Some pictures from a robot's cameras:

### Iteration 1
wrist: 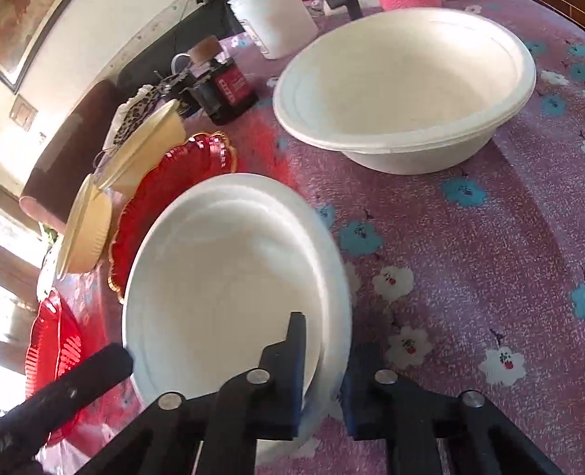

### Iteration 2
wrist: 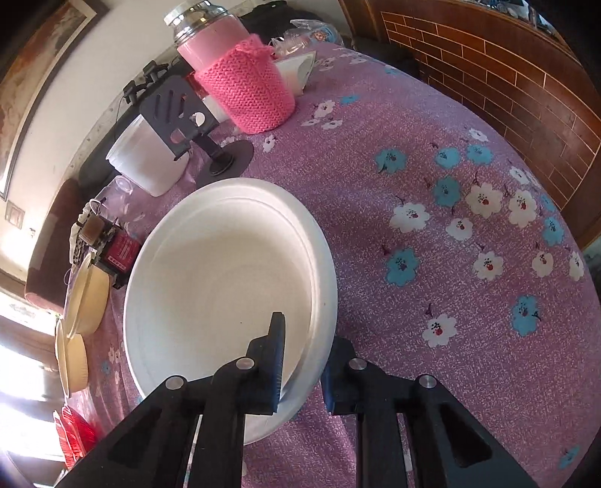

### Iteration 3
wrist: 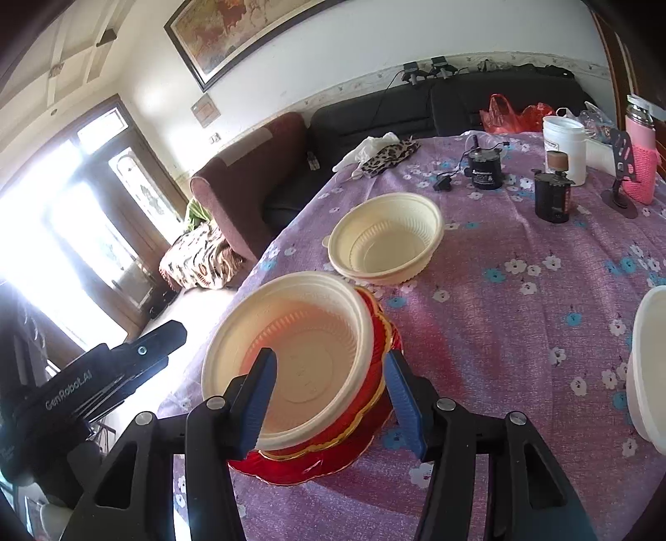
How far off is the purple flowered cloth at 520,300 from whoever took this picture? It's roughly 206 mm from the lens.
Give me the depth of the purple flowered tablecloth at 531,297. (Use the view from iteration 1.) It's about 92 mm away.
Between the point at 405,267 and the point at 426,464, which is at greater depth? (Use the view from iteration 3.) The point at 405,267 lies farther out.
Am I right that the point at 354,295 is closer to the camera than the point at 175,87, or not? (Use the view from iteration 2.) yes
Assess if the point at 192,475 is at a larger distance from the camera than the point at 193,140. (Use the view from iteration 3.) no
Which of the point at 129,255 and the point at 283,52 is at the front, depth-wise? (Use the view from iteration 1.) The nearer one is the point at 129,255.
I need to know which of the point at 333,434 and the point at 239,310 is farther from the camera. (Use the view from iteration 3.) The point at 239,310 is further.
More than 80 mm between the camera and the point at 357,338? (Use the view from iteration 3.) yes
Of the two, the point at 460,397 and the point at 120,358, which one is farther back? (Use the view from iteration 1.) That's the point at 120,358.
